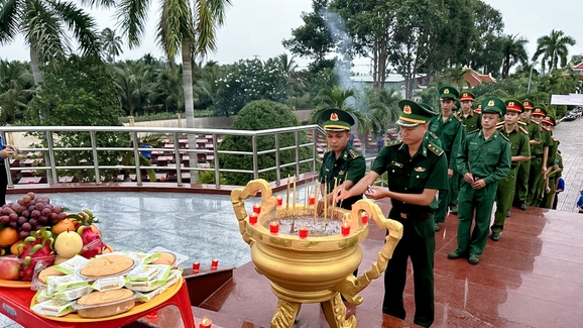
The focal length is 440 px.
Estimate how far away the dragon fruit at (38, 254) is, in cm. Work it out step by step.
Edge pixels: (31, 233), (31, 280)
Real size: about 18.4 cm
Size in the image = 280 - 233 = 47 px
Distance from the camera = focal length * real size / size in the image = 440 * 18.4 / 47 = 172.3 cm
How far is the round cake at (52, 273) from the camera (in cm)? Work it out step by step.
Edge pixels: (39, 281), (60, 271)
Real size: about 8.6 cm
Size in the image = sqrt((60 - 39)^2 + (281 - 271)^2) = 23 px
Distance from the camera = focal length * real size / size in the image = 440 * 8.6 / 23 = 164.5 cm
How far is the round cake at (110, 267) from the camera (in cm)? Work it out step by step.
Edge pixels: (79, 270), (134, 261)
Real size: about 19.6 cm
Size in the image = sqrt((134 - 79)^2 + (270 - 261)^2) = 56 px
Distance from the camera = focal length * real size / size in the image = 440 * 19.6 / 56 = 154.0 cm
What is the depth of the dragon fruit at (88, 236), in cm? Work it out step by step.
Edge pixels: (80, 211), (94, 256)
Real size: about 20.0 cm
Size in the image = sqrt((94 - 80)^2 + (256 - 211)^2) = 47 px
Distance from the camera = focal length * real size / size in the image = 440 * 20.0 / 47 = 187.2 cm
